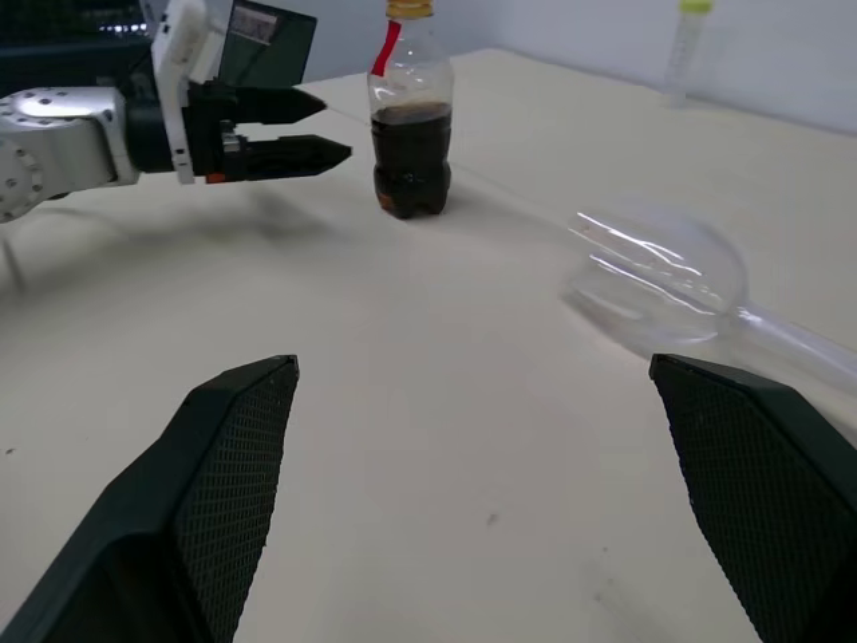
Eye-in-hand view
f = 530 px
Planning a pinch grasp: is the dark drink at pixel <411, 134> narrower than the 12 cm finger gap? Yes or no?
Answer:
Yes.
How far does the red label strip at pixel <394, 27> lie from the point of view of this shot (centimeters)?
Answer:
36.1
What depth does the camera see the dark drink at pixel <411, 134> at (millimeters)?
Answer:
381
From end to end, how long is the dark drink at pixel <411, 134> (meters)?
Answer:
0.088
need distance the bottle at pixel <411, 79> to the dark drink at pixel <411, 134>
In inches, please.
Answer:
1.4
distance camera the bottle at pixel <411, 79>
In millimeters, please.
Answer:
369
